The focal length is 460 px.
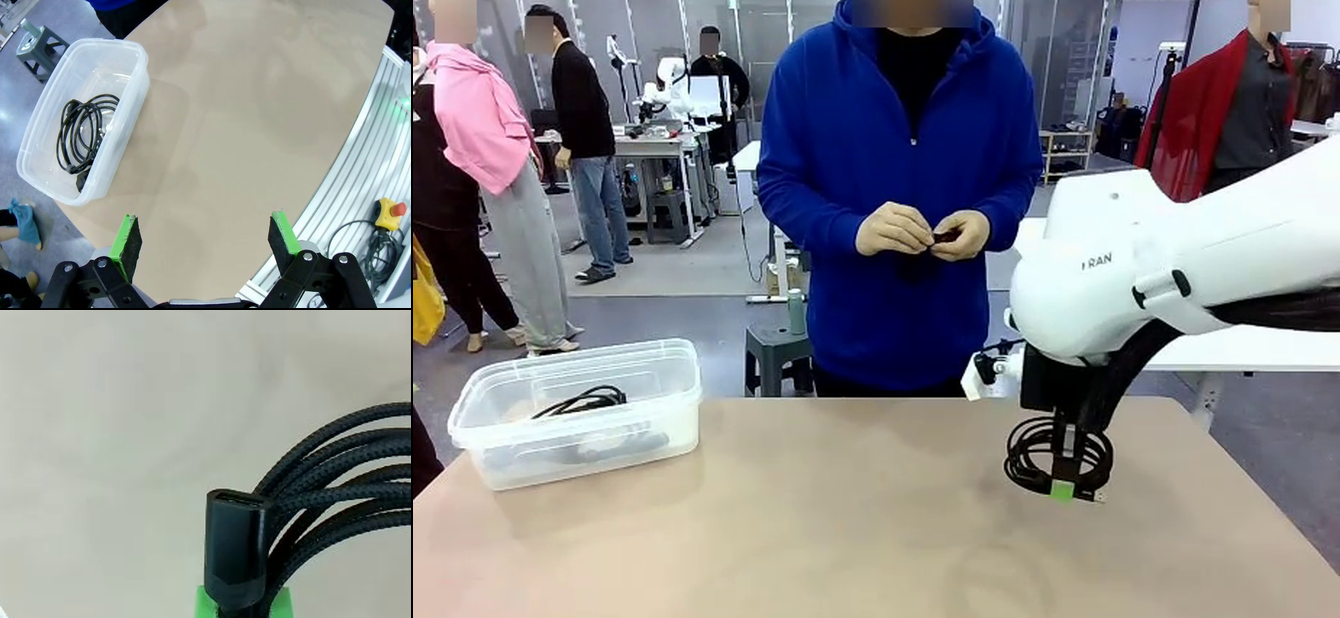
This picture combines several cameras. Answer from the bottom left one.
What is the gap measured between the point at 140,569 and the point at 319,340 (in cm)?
17.7

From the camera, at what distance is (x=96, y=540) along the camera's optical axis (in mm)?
283

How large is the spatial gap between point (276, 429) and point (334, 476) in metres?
0.122

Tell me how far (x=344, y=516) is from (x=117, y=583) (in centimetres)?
20.5

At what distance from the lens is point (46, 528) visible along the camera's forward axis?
0.931ft

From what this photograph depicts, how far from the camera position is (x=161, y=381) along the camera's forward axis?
0.799ft

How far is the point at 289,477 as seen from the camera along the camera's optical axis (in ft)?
0.440

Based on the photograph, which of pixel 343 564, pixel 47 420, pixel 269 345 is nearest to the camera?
pixel 269 345

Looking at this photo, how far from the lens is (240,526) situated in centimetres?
12.0

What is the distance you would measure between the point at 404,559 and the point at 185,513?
14.3 centimetres

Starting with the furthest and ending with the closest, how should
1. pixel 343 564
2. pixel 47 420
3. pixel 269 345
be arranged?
pixel 343 564, pixel 47 420, pixel 269 345

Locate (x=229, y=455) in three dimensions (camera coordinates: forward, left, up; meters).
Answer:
(0.256, -0.013, 0.005)

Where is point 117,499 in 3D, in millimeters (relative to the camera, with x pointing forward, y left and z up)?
(272, 53, -21)

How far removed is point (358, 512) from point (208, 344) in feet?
0.455

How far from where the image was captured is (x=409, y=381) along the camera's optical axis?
9.15 inches

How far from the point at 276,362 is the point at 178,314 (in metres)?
0.056

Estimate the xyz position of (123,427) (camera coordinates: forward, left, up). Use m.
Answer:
(0.255, 0.046, 0.021)

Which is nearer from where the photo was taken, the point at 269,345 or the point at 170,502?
the point at 269,345

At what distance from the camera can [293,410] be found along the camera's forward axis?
24.4 cm

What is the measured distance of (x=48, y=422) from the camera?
0.257 metres

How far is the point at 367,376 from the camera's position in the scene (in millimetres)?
233

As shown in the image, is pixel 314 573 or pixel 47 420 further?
pixel 314 573

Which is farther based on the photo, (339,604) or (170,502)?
(339,604)
